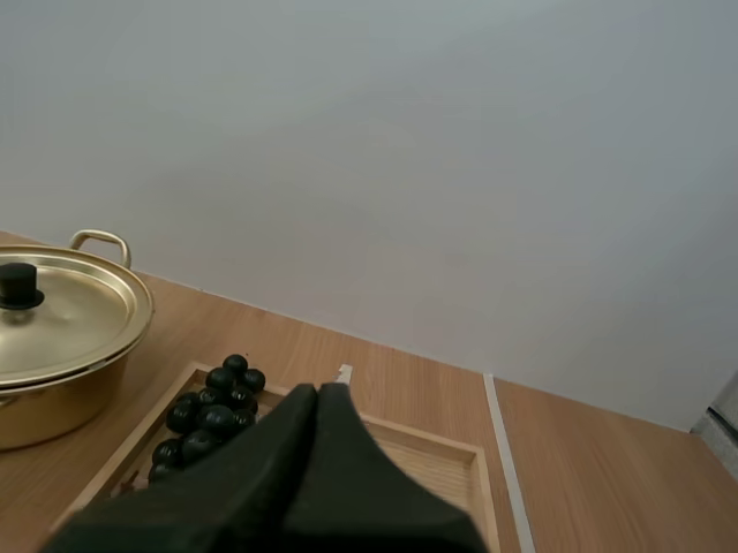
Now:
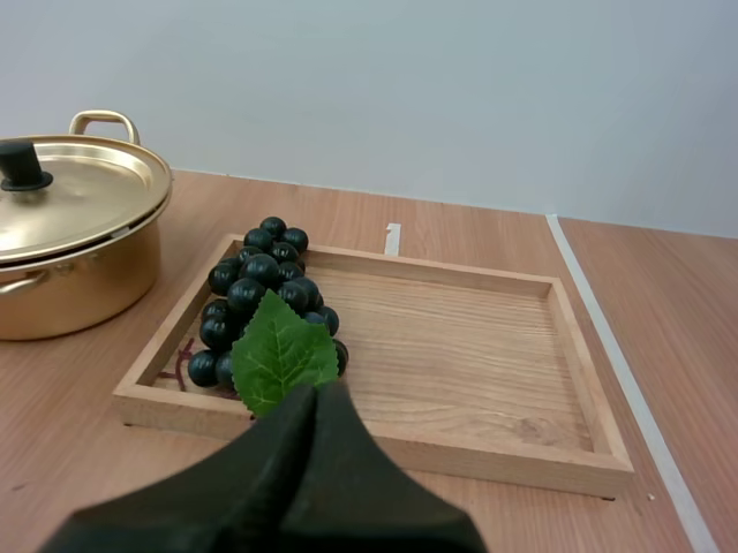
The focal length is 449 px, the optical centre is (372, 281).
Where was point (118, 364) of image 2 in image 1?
[57, 489]
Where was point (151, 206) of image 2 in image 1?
[130, 340]
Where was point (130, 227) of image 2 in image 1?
[107, 360]
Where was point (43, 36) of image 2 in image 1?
[66, 150]
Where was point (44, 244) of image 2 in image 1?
[23, 372]
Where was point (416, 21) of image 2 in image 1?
[392, 202]
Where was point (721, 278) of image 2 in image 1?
[625, 459]
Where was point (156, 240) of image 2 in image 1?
[124, 363]
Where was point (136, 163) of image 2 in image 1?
[123, 287]
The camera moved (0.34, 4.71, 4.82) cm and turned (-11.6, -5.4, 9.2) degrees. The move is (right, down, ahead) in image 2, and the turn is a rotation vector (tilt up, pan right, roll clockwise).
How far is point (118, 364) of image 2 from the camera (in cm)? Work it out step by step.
Match in image 1: (57, 489)
Lens distortion: small
Without the rotation = (57, 489) rotated by (11.6, 5.4, -9.2) degrees = (162, 417)
Parallax in y = 417 - 364 = 53 px
Pixels from centre = 417 - 281 = 136 px
Depth = (focal length × move down - pixels from centre × move ahead) / parallax = (449 × 4.71 - 136 × 4.82) / 53 = (2114.79 - 655.52) / 53 = 1459.27 / 53 = 27.5 cm
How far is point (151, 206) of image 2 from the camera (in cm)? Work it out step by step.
Match in image 1: (130, 340)
Lens distortion: small
Without the rotation = (130, 340) rotated by (11.6, 5.4, -9.2) degrees = (189, 281)
Parallax in y = 281 - 206 = 75 px
Pixels from centre = 281 - 281 = 0 px
Depth = (focal length × move down - pixels from centre × move ahead) / parallax = (449 × 4.71 - 0 × 4.82) / 75 = (2114.79 - 0) / 75 = 2114.79 / 75 = 28.2 cm
